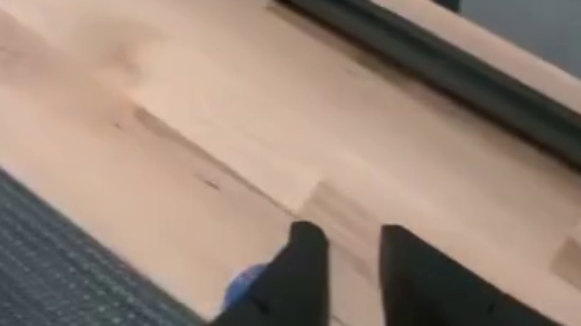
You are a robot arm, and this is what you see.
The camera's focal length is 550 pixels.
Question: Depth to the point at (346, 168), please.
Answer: I'd estimate 0.284 meters.

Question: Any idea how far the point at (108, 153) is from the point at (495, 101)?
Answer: It's about 0.207 meters.

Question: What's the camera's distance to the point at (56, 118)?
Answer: It's about 0.320 meters away.

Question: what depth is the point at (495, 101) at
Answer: Its depth is about 0.264 meters.

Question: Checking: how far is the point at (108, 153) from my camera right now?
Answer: The depth is 0.308 meters.

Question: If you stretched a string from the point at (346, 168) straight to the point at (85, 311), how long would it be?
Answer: My estimate is 0.154 meters.

